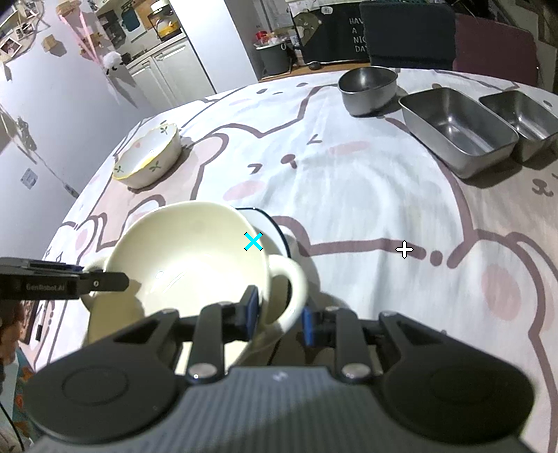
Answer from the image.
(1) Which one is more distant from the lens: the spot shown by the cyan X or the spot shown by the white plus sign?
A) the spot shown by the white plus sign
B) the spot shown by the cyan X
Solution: A)
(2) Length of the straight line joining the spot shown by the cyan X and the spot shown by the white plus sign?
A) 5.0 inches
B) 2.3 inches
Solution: A)
